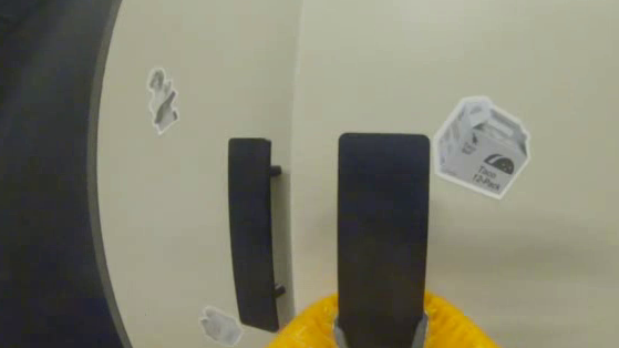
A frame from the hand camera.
The distance from the camera to the spot at pixel (532, 290) is 134 mm.
Measured from the camera, the farther of the spot at pixel (463, 109) and the spot at pixel (245, 40) is the spot at pixel (245, 40).
By my estimate, the spot at pixel (353, 144) is 109 mm from the camera.
The distance from the spot at pixel (605, 122) to the spot at pixel (555, 37) is 53 mm.
In the real scene, the spot at pixel (353, 144) and the spot at pixel (532, 290) are separated by 118 mm, point to point.
Looking through the camera, the spot at pixel (555, 37) is about 126 mm away.
Looking through the camera, the spot at pixel (298, 266) is about 162 mm away.
The photo places the spot at pixel (605, 122) at a depth of 121 mm.
